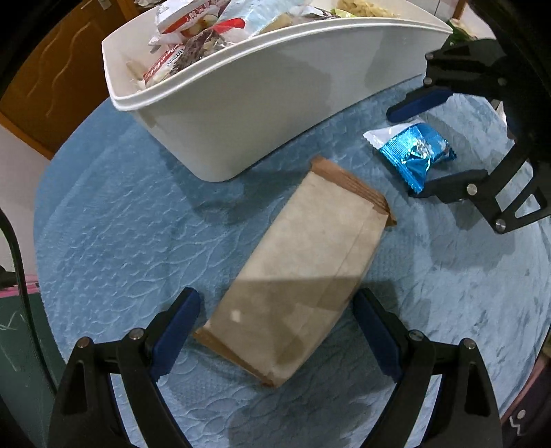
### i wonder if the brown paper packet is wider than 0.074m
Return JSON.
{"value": false}

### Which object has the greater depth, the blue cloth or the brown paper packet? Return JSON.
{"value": "blue cloth"}

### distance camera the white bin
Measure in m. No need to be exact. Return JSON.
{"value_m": 0.08}

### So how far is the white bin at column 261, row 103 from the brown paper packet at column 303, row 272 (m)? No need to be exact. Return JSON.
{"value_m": 0.08}

